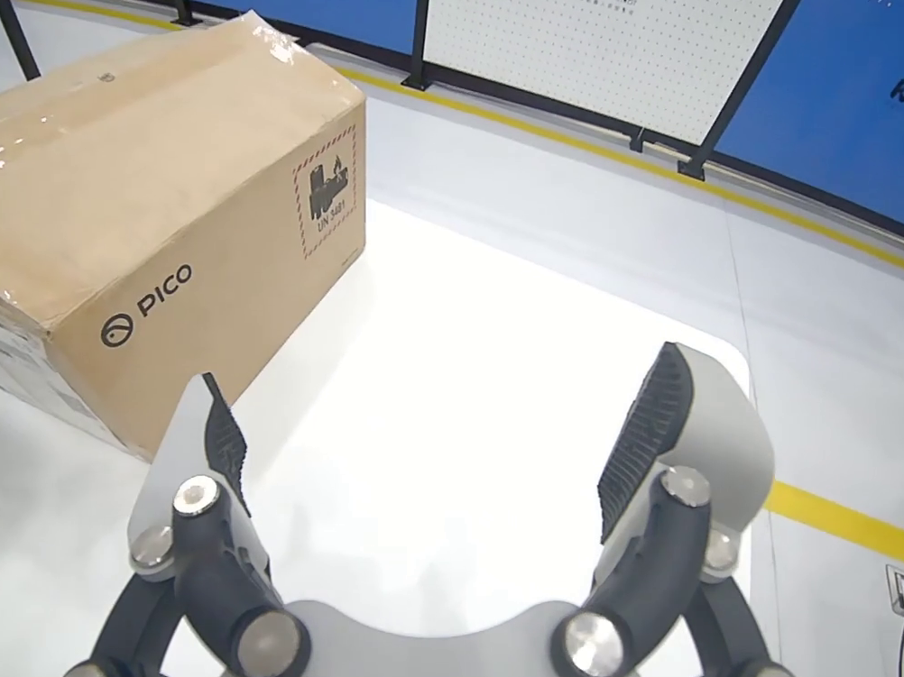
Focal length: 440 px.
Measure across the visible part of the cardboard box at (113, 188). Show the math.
Physical size: about 25.6 cm
Endpoints: (2, 94), (287, 337)
Apparent size = sqrt((287 - 2)^2 + (337 - 94)^2) = 375 px
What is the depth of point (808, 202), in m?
2.196
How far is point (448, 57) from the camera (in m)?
2.227
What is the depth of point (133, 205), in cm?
22.9
